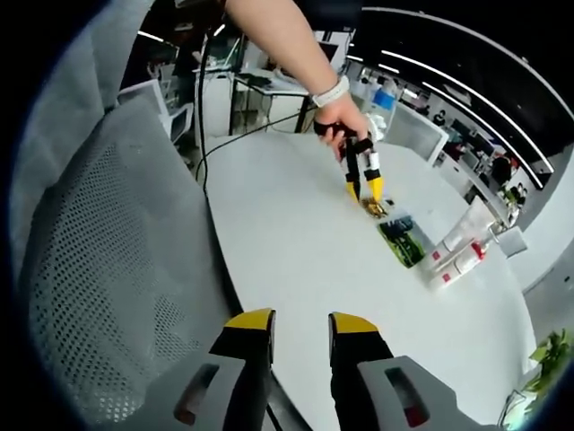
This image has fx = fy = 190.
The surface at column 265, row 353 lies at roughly 7 centimetres from the camera.
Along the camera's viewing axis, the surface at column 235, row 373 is 5 centimetres out.
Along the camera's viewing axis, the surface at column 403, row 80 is 357 centimetres out.
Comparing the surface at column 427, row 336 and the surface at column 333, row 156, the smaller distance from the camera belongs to the surface at column 427, row 336.
